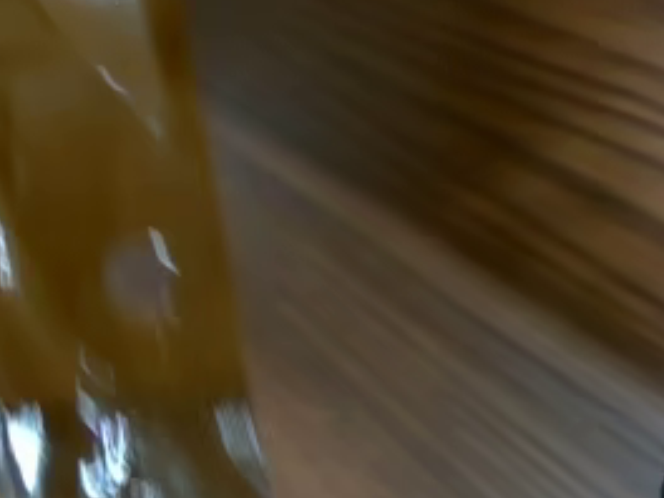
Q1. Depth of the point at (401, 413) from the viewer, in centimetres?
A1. 17.8 centimetres

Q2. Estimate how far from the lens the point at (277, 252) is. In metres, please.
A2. 0.200 metres

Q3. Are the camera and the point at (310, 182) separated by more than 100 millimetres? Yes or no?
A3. yes

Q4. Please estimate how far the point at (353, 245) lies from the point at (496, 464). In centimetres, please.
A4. 5.2 centimetres

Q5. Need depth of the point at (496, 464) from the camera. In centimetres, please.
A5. 16.0 centimetres

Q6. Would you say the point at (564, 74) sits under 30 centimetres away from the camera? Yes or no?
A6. yes

